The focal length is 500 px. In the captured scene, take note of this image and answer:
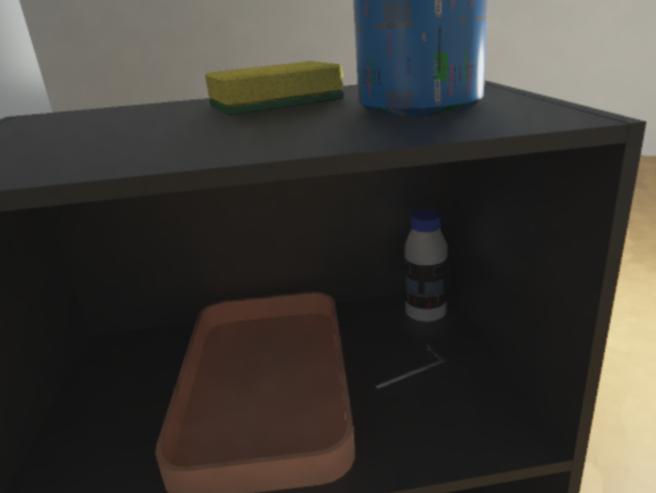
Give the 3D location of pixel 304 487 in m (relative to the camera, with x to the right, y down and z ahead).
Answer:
(-0.017, 0.173, 0.362)

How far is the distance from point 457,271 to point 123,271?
366mm

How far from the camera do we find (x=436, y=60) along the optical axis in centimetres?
30.3

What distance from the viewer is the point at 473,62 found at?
314 mm

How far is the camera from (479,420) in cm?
40.5

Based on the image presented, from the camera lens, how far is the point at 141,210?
1.689 ft

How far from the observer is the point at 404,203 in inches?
21.57

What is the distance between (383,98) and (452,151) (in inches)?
3.46

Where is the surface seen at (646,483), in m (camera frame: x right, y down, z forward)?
(0.574, 0.426, 0.894)

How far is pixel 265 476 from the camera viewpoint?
1.167ft

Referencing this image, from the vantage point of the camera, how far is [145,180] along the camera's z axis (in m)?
0.242

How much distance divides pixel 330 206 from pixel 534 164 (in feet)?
0.758

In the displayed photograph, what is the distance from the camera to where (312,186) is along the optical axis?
52.7 cm

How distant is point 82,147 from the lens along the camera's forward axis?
311 mm

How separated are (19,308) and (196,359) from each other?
160mm

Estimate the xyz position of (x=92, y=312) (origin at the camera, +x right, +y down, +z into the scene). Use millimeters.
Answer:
(-259, 72, 555)

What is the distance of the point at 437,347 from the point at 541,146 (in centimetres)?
28.1
